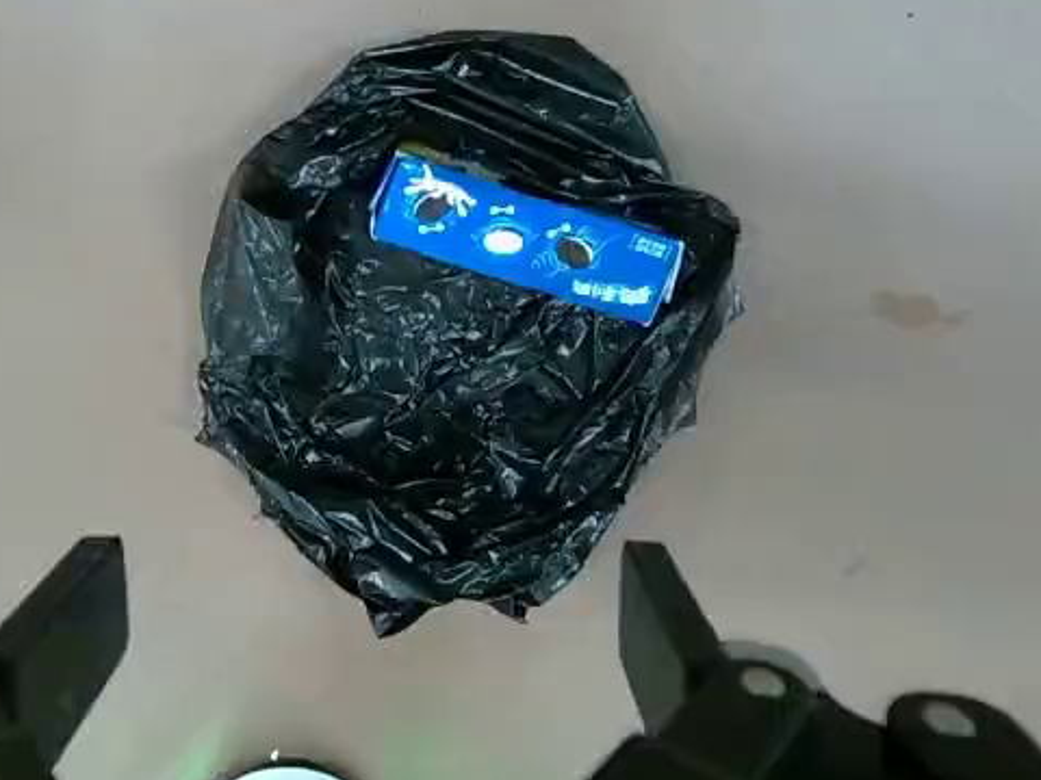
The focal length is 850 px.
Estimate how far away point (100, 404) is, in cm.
58.1
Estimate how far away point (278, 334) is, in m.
0.511
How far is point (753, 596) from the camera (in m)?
0.634
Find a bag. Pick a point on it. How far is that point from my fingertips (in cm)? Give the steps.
Where the fingertips would meet: pixel (378, 553), depth: about 15.6 cm
Bag: pixel (443, 419), depth: about 57.7 cm
Ahead = object depth - fingertip depth = 57.7 - 15.6 = 42.1 cm
Right of the fingertips: about 2.3 cm
Down from the fingertips: about 4.4 cm
Distance = sqrt(ahead^2 + right^2 + down^2) = sqrt(42.1^2 + 2.3^2 + 4.4^2) = 42.4 cm
